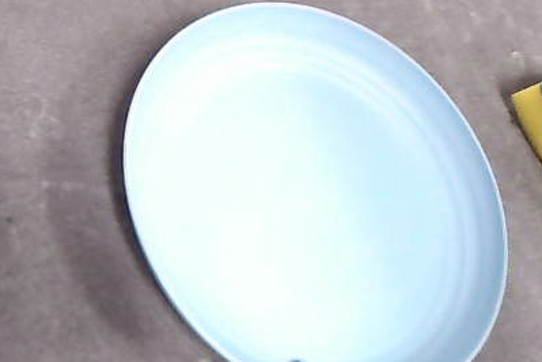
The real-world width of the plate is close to 198 millimeters.
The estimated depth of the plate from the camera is 306 millimeters.
